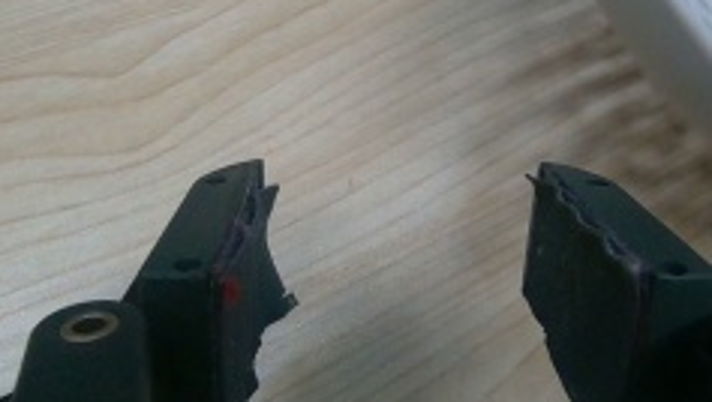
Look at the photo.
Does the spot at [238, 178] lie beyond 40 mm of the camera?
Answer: yes
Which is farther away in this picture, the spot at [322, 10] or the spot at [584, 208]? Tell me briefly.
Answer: Looks like the spot at [322, 10].
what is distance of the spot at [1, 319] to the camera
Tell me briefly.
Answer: That's 126 mm.
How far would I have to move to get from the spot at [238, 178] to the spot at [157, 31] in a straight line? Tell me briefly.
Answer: Around 93 mm, point to point.
